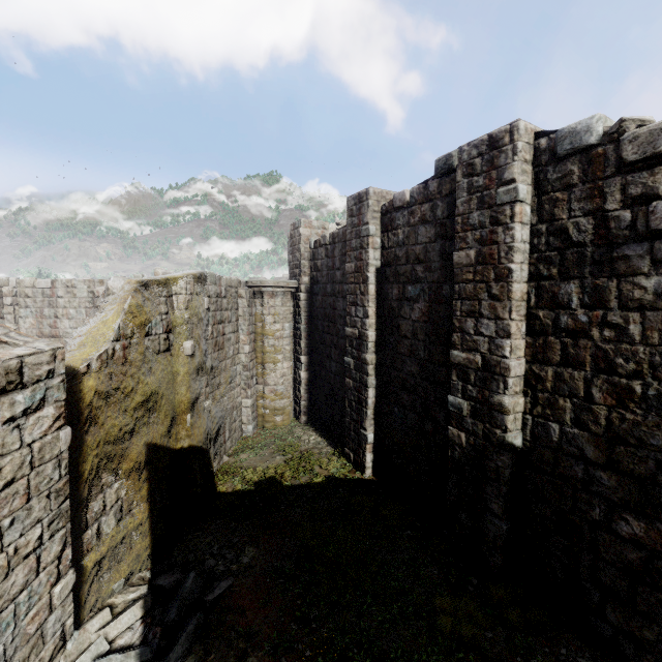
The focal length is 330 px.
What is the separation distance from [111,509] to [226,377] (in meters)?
5.81

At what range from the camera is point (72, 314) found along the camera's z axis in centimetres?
1345

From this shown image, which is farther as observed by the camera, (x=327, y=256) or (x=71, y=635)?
(x=327, y=256)

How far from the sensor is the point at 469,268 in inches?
253

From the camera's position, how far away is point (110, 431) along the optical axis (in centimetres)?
570

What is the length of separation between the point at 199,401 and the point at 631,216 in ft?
30.3

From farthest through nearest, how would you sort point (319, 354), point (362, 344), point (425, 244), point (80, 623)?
point (319, 354)
point (362, 344)
point (425, 244)
point (80, 623)

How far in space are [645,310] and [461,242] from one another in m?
3.04

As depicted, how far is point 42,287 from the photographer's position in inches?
527

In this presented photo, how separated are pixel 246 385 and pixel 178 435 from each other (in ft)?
16.5

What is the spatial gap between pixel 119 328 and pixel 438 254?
6.69 m

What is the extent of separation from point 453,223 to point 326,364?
7287 mm

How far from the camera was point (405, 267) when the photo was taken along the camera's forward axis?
859 cm

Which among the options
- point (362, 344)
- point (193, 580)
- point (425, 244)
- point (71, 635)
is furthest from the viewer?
point (362, 344)

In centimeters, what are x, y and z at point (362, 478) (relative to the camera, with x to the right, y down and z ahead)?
(94, 439, 986)

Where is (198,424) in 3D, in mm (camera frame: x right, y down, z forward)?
(-3438, 2422, 8562)

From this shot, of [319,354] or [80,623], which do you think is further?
[319,354]

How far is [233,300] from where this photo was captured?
12.1 m

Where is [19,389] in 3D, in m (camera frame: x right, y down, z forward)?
(-3.60, 0.67, 3.82)

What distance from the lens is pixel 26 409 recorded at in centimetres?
392

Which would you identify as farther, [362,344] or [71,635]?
[362,344]

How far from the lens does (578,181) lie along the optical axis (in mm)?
5098

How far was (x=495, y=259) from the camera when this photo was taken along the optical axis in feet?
19.4
